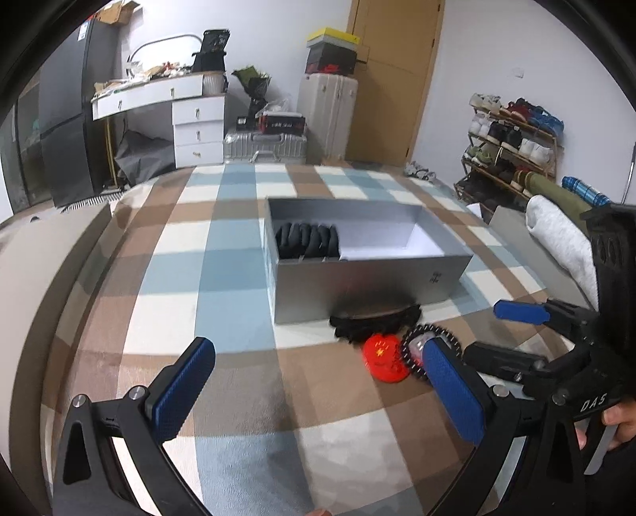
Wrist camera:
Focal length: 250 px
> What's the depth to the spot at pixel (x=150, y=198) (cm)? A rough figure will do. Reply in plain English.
The depth at the spot at pixel (x=150, y=198) is 32 centimetres.
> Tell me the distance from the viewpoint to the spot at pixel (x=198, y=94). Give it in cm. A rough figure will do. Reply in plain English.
The spot at pixel (x=198, y=94) is at a depth of 105 centimetres.
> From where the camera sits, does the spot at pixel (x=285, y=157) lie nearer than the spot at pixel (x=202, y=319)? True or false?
False
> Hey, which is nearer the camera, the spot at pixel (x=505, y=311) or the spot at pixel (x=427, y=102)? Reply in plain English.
The spot at pixel (x=505, y=311) and the spot at pixel (x=427, y=102) differ in depth, and the closer of them is the spot at pixel (x=505, y=311).
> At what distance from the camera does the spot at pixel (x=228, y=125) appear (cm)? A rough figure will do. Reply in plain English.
The depth of the spot at pixel (x=228, y=125) is 137 centimetres.
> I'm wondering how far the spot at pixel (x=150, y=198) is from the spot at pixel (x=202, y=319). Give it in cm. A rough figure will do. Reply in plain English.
The spot at pixel (x=202, y=319) and the spot at pixel (x=150, y=198) are 28 centimetres apart.
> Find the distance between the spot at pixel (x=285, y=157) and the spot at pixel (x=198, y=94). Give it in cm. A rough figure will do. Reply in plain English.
The actual distance between the spot at pixel (x=285, y=157) and the spot at pixel (x=198, y=94) is close to 71 centimetres.
